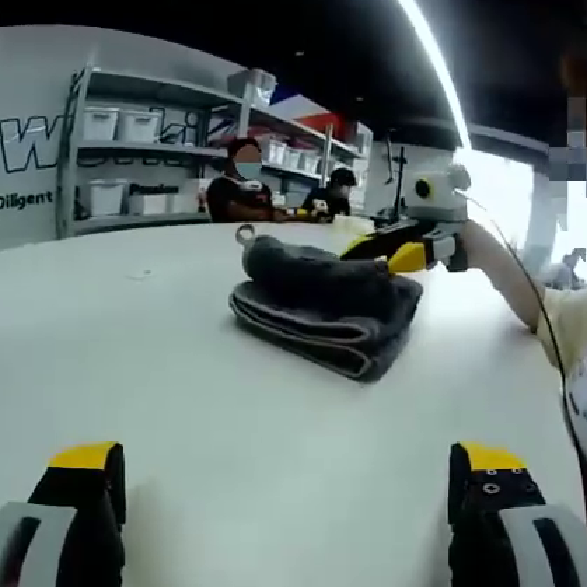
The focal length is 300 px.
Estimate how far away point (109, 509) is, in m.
0.06
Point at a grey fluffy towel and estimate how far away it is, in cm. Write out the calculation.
Pixel: (328, 310)
Endpoints: (303, 354), (337, 258)
Apparent size = sqrt((337 - 303)^2 + (354 - 258)^2) = 102 px
Physical size ≈ 9.2 cm
Distance = focal length * physical size / apparent size = 300 * 9.2 / 102 = 27.1 cm
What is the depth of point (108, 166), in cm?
201.7
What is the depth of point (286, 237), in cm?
95.1
